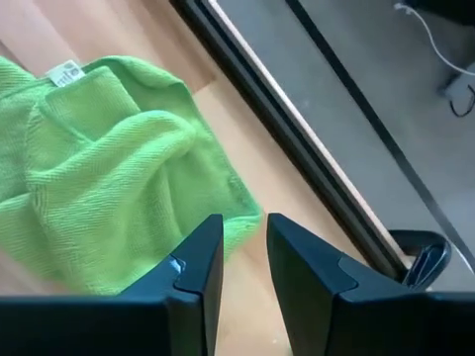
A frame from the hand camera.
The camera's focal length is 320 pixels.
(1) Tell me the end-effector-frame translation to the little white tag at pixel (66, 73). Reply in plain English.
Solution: You'd move 0.118 m to the left, 0.045 m up and 0.136 m forward.
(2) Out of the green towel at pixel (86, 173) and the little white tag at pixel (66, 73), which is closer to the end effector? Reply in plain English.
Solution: The green towel — that one's closer.
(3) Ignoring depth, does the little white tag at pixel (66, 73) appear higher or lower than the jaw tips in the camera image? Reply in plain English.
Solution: In the camera image, the little white tag at pixel (66, 73) appears higher than the jaw tips.
